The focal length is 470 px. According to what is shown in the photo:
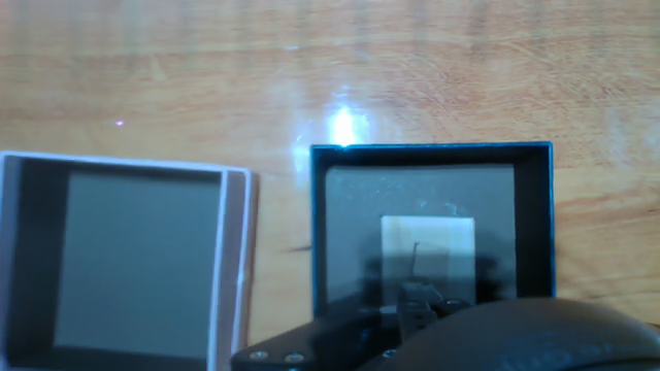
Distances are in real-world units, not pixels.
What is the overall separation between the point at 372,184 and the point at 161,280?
0.587 ft

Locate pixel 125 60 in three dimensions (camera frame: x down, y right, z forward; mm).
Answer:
(-101, -167, 371)

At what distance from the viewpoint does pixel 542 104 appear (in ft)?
1.174

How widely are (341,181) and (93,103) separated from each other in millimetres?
207

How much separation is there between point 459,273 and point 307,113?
16.6cm

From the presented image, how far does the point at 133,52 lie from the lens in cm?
37.1

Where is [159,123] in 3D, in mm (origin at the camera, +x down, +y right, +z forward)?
(-51, -140, 369)

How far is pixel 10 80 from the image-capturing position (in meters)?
0.374

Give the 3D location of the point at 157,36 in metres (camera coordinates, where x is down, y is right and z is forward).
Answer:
(-0.119, -0.142, 0.370)

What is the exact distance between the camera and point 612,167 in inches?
13.99

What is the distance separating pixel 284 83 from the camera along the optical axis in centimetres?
36.5

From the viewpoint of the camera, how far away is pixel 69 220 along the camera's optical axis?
14.33 inches

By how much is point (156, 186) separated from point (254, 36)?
139mm

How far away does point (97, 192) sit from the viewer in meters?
0.364

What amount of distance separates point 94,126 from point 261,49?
0.478 ft

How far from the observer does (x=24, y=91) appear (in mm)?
374

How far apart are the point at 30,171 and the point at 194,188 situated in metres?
0.108

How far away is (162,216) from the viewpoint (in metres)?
0.362
